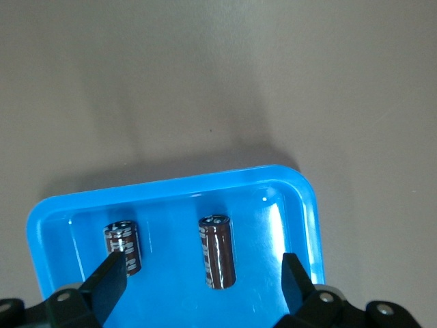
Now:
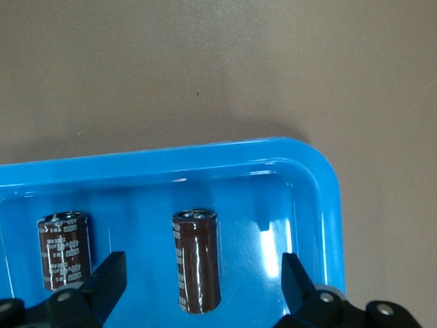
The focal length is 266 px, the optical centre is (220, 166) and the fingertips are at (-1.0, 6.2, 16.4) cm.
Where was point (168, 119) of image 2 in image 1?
[190, 150]
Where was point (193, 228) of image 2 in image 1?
[214, 231]
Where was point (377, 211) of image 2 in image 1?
[349, 210]
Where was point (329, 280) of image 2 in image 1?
[312, 262]
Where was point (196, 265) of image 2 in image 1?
[217, 256]
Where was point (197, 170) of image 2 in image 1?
[214, 190]
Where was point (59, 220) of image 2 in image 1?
[118, 228]
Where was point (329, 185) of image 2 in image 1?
[309, 197]
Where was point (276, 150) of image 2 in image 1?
[270, 174]
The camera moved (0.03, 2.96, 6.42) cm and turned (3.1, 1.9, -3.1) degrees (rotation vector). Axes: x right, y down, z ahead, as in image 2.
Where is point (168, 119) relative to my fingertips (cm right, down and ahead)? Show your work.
Same point in image 1: (190, 150)
Lens distortion: small
Corrected for the turn = (190, 150) rotated by (-3.1, -1.9, 3.1) degrees = (182, 163)
Parallax in y = 163 - 119 = 44 px
Pixels from centre = 163 - 166 = -3 px
Depth = (focal length × move down - pixels from centre × move ahead) / parallax = (266 × 2.96 - (-3) × 6.42) / 44 = (787.36 - (-19.26)) / 44 = 806.62 / 44 = 18.3 cm
Right of the camera = (x - centre x) × depth / focal length = (168 - 220) × 18.3 / 266 = -3.6 cm
Down from the camera = (y - centre y) × depth / focal length = (119 - 166) × 18.3 / 266 = -3.2 cm
Offset = (right, down, depth) - fingertips = (-3.6, -3.2, 18.3) - (-1.0, 6.2, 16.4) = (-2.6, -9.4, 1.9) cm
Would closing now pinch that exact spot? no
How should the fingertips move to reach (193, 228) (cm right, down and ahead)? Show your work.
Same point in image 1: (214, 231)
Lens distortion: small
Corrected for the turn = (214, 231) rotated by (-3.1, -1.9, 3.1) degrees = (201, 246)
Parallax in y = 246 - 228 = 18 px
Pixels from centre = 246 - 166 = 80 px
Depth = (focal length × move down - pixels from centre × move ahead) / parallax = (266 × 2.96 - 80 × 6.42) / 18 = (787.36 - 513.6) / 18 = 273.76 / 18 = 15.2 cm
Right of the camera = (x - centre x) × depth / focal length = (193 - 220) × 15.2 / 266 = -1.5 cm
Down from the camera = (y - centre y) × depth / focal length = (228 - 166) × 15.2 / 266 = 3.5 cm
Offset = (right, down, depth) - fingertips = (-1.5, 3.5, 15.2) - (-1.0, 6.2, 16.4) = (-0.5, -2.7, -1.2) cm
Would closing now pinch that exact spot? no
